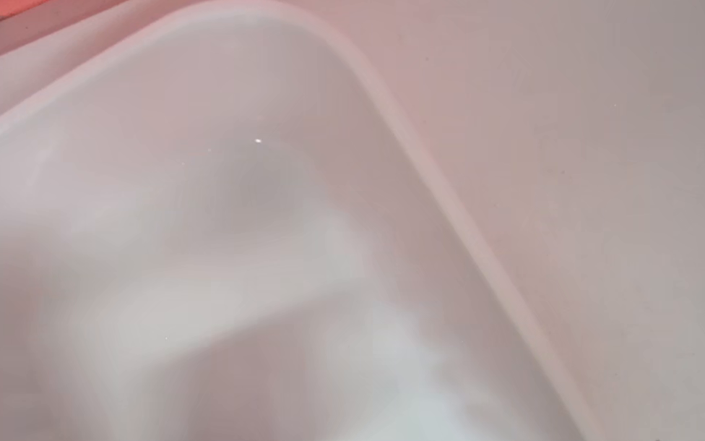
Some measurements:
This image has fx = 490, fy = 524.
Of the spot at (341, 273) and the spot at (126, 61), the one nearer the lens is the spot at (126, 61).
Looking through the camera, the spot at (459, 142) is about 226 millimeters away.
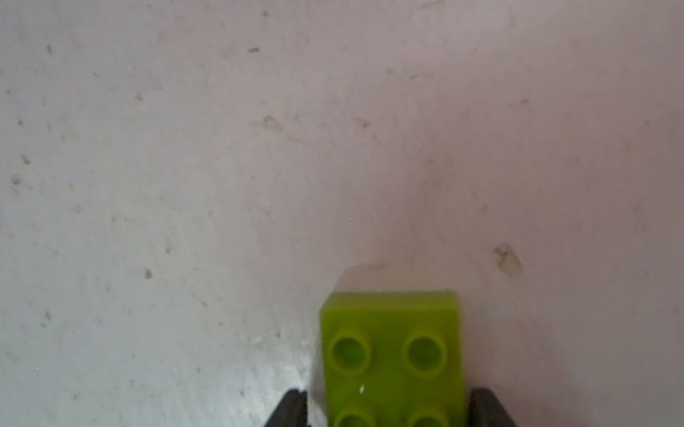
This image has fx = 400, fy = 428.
Of the spot at (527, 98) and the spot at (169, 264), the one nearer the lens is the spot at (527, 98).
Looking through the camera, the spot at (46, 415) is about 125 millimeters away.
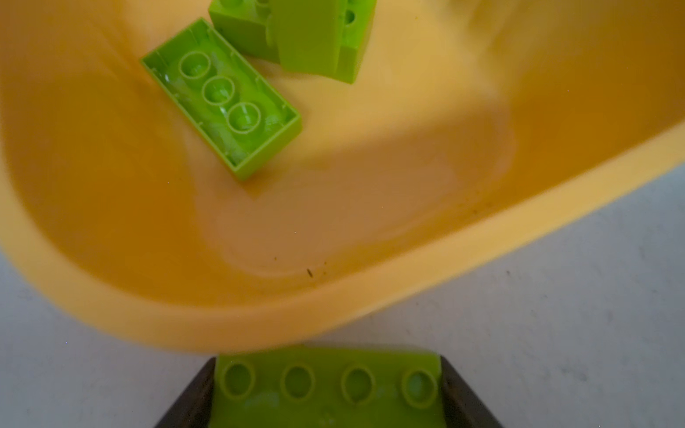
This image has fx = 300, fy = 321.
Of the spot at (166, 173) and the spot at (426, 108), the one nearer the lens is the spot at (166, 173).
Looking through the camera, the spot at (520, 85) is about 120 millimeters away.
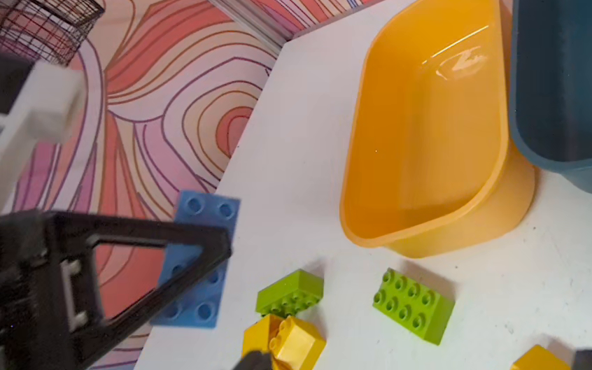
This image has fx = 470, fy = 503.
Of the spot at (188, 263) and the spot at (47, 36), the one nearer the lens is the spot at (188, 263).
Looking through the camera, the spot at (136, 113) is about 816 millimeters away.
